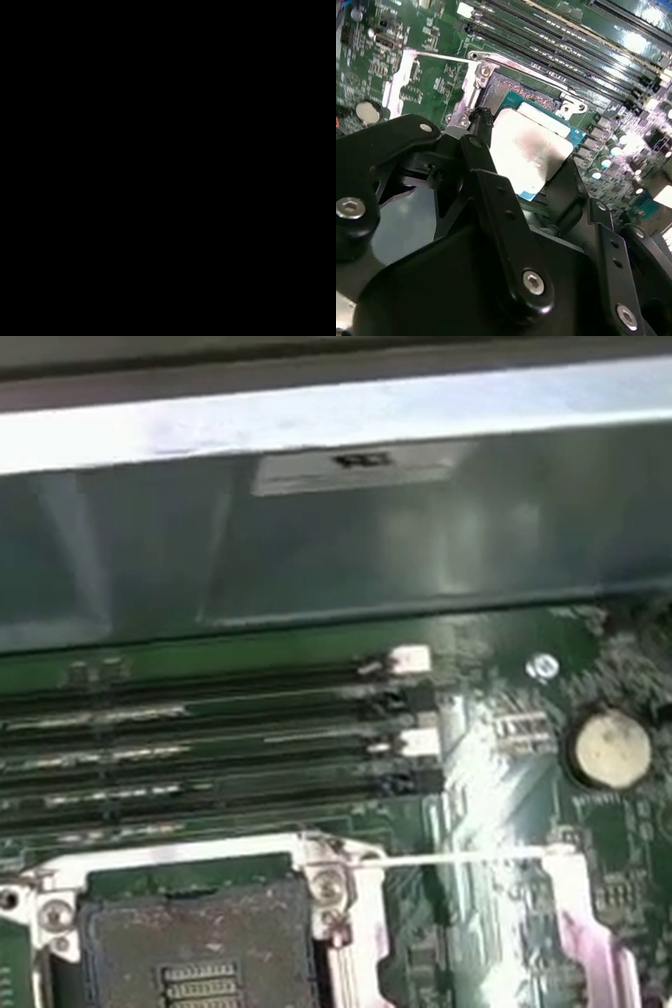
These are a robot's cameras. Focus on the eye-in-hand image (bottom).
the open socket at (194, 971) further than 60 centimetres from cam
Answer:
no
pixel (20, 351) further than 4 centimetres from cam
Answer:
yes
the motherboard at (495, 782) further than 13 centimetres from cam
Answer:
yes
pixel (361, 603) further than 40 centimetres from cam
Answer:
no
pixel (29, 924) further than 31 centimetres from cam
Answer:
no
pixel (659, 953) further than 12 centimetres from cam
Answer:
yes
